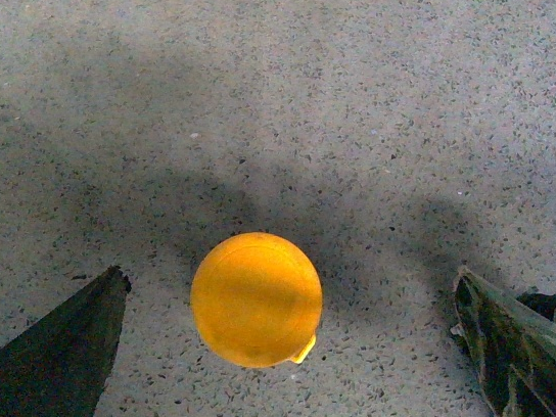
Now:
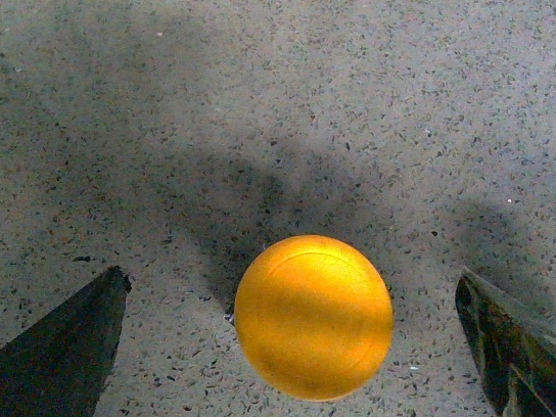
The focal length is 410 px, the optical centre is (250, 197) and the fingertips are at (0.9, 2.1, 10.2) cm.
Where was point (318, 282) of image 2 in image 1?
[256, 270]
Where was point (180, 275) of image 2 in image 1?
[165, 284]
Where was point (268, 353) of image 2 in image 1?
[214, 333]
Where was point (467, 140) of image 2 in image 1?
[417, 142]
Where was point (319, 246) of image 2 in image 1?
[257, 241]
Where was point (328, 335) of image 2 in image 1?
[265, 311]
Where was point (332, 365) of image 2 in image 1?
[270, 334]
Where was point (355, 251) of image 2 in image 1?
[288, 243]
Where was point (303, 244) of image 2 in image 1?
[243, 240]
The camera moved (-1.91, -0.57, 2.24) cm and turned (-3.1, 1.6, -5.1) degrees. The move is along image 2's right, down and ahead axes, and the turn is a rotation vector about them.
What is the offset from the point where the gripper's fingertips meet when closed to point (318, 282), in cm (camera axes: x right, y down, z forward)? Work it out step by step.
Same point in image 1: (256, 270)
Lens distortion: small
With the camera's turn undone = (256, 270) rotated by (3.1, -1.6, 5.1) degrees = (239, 247)
Parallax in x = 239 - 318 = -79 px
Pixels from centre = 239 - 250 = -11 px
Depth = (focal length · move right - pixels from centre · move ahead) / parallax = (410 · (-1.91) - (-11) · 2.24) / (-79) = (-783.1 - (-24.64)) / (-79) = -758.46 / (-79) = 9.6 cm
Right of the camera = (x - centre x) · depth / focal length = (318 - 250) · 9.6 / 410 = 1.6 cm
Down from the camera = (y - centre y) · depth / focal length = (282 - 197) · 9.6 / 410 = 2.0 cm
From the fingertips = (right, down, depth) - fingertips = (1.6, 2.0, 9.6) - (0.9, 2.1, 10.2) = (0.7, -0.1, -0.6) cm
Would the fingertips close on that exact spot? yes
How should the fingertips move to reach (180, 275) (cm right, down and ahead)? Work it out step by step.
Same point in image 1: (165, 284)
Lens distortion: small
With the camera's turn undone = (165, 284) rotated by (3.1, -1.6, 5.1) degrees = (147, 253)
Parallax in x = 147 - 180 = -33 px
Pixels from centre = 147 - 250 = -103 px
Depth = (focal length · move right - pixels from centre · move ahead) / parallax = (410 · (-1.91) - (-103) · 2.24) / (-33) = (-783.1 - (-230.72)) / (-33) = -552.38 / (-33) = 16.7 cm
Right of the camera = (x - centre x) · depth / focal length = (180 - 250) · 16.7 / 410 = -2.9 cm
Down from the camera = (y - centre y) · depth / focal length = (275 - 197) · 16.7 / 410 = 3.2 cm
From the fingertips = (right, down, depth) - fingertips = (-2.9, 3.2, 16.7) - (0.9, 2.1, 10.2) = (-3.8, 1.1, 6.5) cm
Would the fingertips close on that exact spot? no
